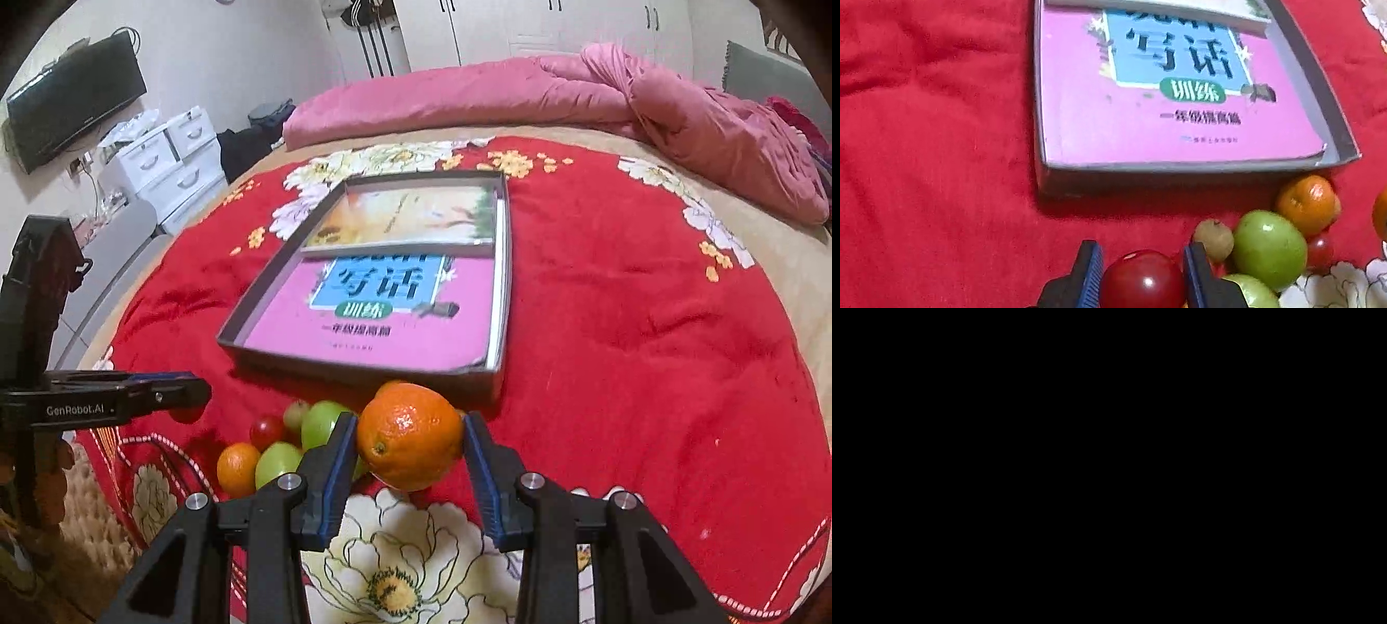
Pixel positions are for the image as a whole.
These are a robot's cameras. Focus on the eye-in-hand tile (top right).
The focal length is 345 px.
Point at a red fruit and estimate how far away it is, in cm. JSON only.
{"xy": [1143, 294], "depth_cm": 10.8}
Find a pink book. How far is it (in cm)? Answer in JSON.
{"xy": [1164, 104], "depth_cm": 22.0}
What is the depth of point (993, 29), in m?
0.201
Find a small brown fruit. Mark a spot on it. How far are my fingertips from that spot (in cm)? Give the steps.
Where the fingertips would meet: pixel (1145, 252), depth ≈ 13.1 cm
Small brown fruit: pixel (1215, 240), depth ≈ 18.4 cm
Ahead = object depth - fingertip depth = 18.4 - 13.1 = 5.3 cm
Right of the fingertips ≈ 3.8 cm
Down from the fingertips ≈ 0.8 cm
Total distance = √(ahead² + right² + down²) = √(5.3² + 3.8² + 0.8²) = 6.6 cm
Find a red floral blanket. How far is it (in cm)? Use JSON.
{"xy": [874, 93], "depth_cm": 16.5}
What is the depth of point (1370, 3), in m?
0.503
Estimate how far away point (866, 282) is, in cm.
11.8
